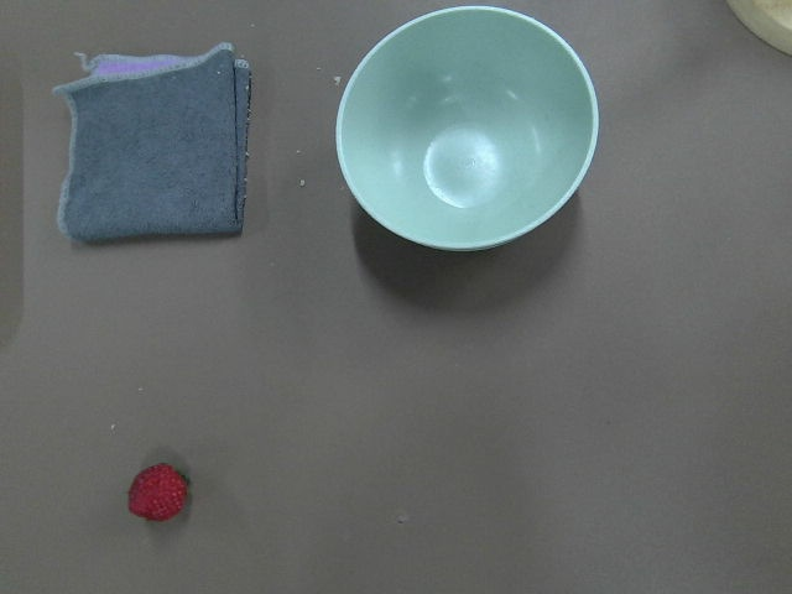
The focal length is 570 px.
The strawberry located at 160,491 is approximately 3.2 cm in width.
